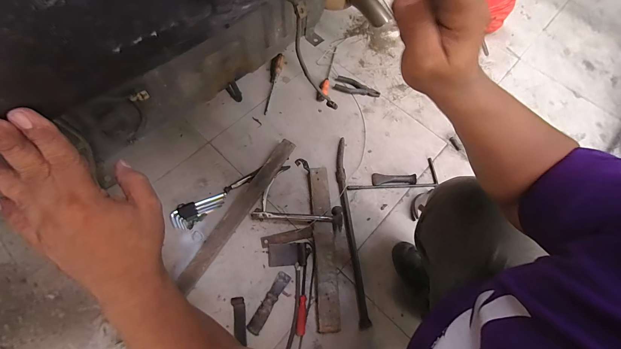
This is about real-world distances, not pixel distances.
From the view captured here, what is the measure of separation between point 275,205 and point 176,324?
1.881ft

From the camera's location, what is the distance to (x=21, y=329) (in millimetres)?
637

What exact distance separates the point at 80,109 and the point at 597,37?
6.154 feet

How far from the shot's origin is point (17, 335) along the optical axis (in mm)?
632

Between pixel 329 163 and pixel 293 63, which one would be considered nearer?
pixel 329 163

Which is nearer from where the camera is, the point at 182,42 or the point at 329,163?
the point at 182,42

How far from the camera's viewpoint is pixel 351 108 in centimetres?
97.4

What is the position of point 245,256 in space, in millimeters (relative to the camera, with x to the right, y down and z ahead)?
(-182, 231, 744)

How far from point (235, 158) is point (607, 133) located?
4.538 feet

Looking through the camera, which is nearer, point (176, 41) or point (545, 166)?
point (176, 41)

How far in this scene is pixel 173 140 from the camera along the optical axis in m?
0.864

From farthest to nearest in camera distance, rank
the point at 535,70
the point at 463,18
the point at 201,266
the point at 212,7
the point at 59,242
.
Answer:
the point at 535,70
the point at 201,266
the point at 212,7
the point at 59,242
the point at 463,18

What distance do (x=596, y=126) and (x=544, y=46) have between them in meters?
0.402

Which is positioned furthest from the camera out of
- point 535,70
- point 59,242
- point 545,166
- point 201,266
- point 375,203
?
point 535,70

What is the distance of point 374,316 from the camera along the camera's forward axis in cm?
70.0

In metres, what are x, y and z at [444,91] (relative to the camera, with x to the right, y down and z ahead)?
(0.126, -0.078, 0.247)

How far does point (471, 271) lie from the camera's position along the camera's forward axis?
0.410m

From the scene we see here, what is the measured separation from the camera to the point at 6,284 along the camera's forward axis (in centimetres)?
67.7

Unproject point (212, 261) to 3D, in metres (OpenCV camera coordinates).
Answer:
(-0.265, 0.235, 0.713)

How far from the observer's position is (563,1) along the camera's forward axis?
126.6 cm

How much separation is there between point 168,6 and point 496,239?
50.6 cm

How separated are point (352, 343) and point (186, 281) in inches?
18.34

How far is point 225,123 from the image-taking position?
922mm
